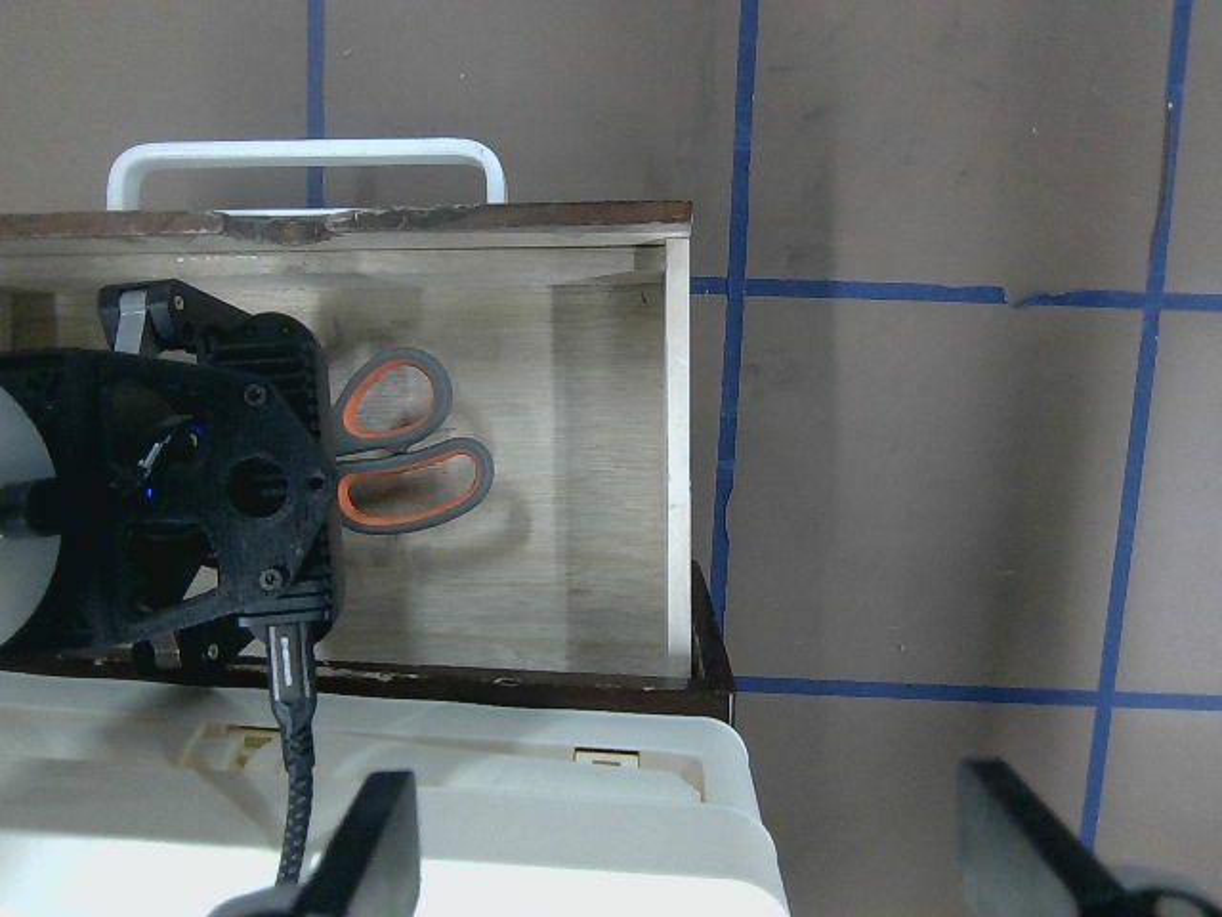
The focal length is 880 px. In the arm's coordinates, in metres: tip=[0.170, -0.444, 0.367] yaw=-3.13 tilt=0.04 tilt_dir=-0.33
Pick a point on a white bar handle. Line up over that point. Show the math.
White bar handle: pixel (125, 170)
Spot straight below the gripper: (665, 563)
Gap right in the image ≈ -0.256 m
Gap up in the image ≈ 0.178 m
Image right, in the arm's axes = (cos(yaw), sin(yaw)) = (cos(-3.13), sin(-3.13)) = (-1.000, -0.012)
Image up, in the arm's axes = (-sin(yaw), cos(yaw)) = (0.012, -1.000)
Move = gap right × image right + gap up × image up = -0.256 × (-1.000, -0.012) + 0.178 × (0.012, -1.000) = (0.258, -0.175) m
Target = tip + move = (0.170, -0.444) + (0.258, -0.175) = (0.428, -0.619) m
Length of the move = √(0.258² + (-0.175)²) = 0.312 m
Lined up already (within 0.02 m)? 0.312 ≥ 0.02, so no
